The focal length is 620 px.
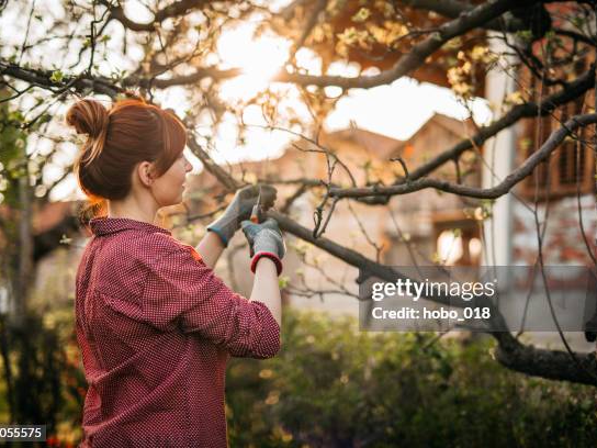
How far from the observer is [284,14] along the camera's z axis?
4109mm

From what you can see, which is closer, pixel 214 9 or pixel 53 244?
pixel 214 9

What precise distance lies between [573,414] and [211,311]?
2.91 metres

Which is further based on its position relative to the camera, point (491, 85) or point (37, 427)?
point (491, 85)

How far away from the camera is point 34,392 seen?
18.0 ft

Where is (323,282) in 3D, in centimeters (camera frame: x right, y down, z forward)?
(47, 111, 1180)

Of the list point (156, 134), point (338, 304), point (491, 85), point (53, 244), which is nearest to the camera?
point (156, 134)

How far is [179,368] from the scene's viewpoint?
1707 millimetres

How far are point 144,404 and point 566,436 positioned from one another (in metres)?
2.86

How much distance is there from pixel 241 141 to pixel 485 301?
1408 mm

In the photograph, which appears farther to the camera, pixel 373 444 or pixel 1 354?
pixel 1 354

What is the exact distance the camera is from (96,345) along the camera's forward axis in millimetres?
1799

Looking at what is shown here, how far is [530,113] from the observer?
137 inches

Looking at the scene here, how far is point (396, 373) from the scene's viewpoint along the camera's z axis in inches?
189

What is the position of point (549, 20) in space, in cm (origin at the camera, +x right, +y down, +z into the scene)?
(148, -120, 368)

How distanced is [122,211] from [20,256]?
6.43 metres

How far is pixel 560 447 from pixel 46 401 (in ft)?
13.8

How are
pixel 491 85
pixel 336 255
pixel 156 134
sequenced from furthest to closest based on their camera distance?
1. pixel 491 85
2. pixel 336 255
3. pixel 156 134

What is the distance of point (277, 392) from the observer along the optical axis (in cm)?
560

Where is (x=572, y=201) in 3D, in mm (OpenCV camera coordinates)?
(3632, -298, 8281)

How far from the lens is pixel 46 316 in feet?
20.7

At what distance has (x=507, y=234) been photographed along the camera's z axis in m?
8.43

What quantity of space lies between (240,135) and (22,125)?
3.35 ft
